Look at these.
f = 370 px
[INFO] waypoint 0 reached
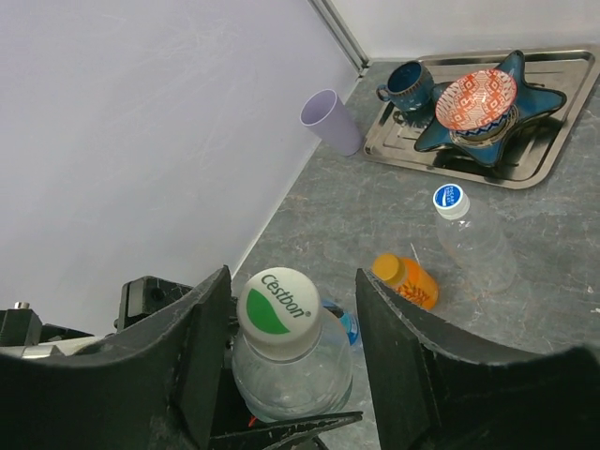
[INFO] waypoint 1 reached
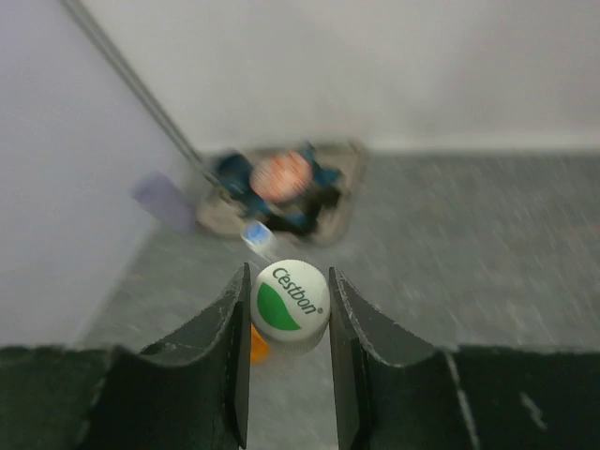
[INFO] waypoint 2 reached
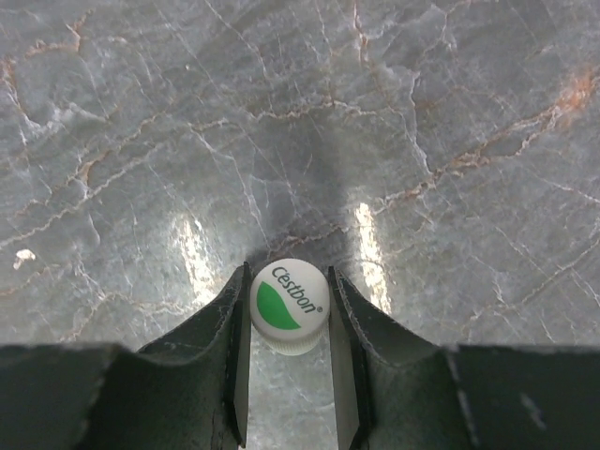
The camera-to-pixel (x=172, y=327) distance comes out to 3.5 inches.
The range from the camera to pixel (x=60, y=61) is 5.6 inches.
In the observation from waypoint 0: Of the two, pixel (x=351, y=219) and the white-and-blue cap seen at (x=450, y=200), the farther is pixel (x=351, y=219).
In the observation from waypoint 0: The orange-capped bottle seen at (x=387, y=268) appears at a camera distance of 18.6 inches.
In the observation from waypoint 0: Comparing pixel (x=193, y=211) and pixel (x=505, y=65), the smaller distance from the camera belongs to pixel (x=505, y=65).
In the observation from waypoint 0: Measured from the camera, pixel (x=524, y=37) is 24.1 inches away.
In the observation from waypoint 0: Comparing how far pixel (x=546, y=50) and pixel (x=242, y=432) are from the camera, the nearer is pixel (x=242, y=432).
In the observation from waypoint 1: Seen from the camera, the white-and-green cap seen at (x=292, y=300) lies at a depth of 4.6 inches.
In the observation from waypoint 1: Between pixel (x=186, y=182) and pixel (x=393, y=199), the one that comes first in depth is pixel (x=393, y=199).
